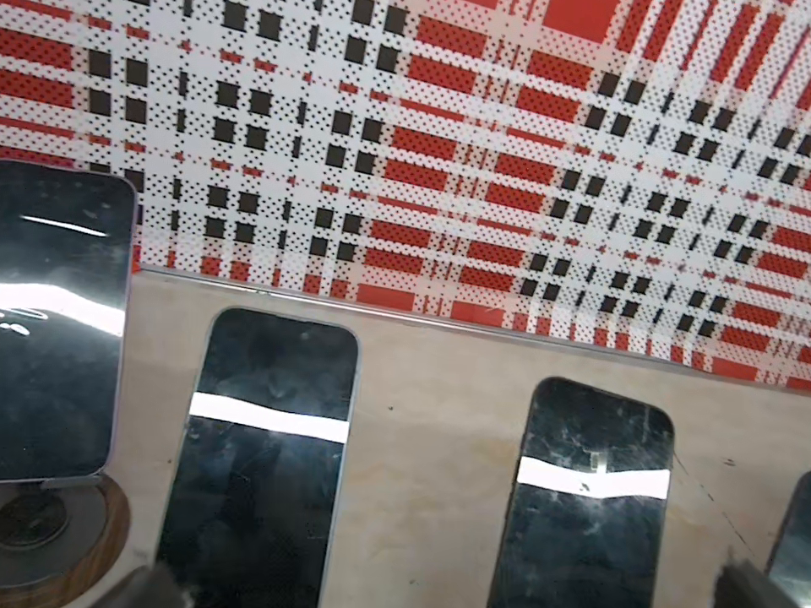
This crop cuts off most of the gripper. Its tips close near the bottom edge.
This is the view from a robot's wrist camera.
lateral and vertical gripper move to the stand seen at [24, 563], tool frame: left: 21.1 centimetres, down: 16.7 centimetres
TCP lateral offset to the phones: left: 7.7 centimetres
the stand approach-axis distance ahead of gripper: 14.0 centimetres
